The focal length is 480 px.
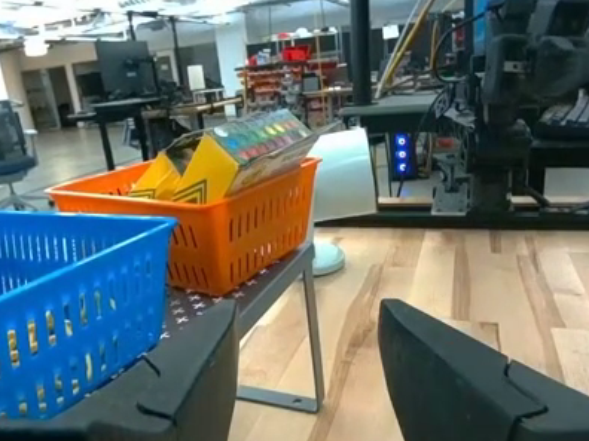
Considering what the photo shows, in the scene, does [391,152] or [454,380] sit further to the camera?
[391,152]

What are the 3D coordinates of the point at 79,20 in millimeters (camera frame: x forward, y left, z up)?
(4403, 2008, 1872)

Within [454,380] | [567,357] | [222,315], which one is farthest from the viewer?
[567,357]

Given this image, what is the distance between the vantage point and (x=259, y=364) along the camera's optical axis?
1.437 feet

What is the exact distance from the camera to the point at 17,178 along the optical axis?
4.593m

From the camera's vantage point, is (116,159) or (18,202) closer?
(18,202)

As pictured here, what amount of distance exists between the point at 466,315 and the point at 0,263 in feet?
1.371

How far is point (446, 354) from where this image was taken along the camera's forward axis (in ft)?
0.257

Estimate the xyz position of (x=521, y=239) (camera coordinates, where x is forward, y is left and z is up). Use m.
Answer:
(0.673, -0.309, -0.027)

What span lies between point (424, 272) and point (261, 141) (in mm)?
405

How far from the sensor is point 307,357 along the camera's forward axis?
1.461 feet

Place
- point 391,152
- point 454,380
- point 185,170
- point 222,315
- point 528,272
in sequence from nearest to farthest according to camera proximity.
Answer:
point 454,380 → point 222,315 → point 185,170 → point 528,272 → point 391,152

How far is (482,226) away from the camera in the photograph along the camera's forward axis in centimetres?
73.2

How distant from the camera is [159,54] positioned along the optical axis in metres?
4.608

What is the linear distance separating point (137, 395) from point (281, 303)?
49.6 cm

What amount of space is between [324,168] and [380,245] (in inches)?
7.18

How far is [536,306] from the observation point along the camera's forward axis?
0.499 m

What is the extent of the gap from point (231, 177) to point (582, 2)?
1.635 ft

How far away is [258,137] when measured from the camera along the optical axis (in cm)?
25.5

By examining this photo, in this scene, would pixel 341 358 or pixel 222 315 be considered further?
pixel 341 358

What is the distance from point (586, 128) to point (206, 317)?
3.515 feet

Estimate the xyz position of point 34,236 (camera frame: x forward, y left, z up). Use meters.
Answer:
(0.276, 0.154, -0.010)

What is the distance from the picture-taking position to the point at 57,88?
15.360 ft
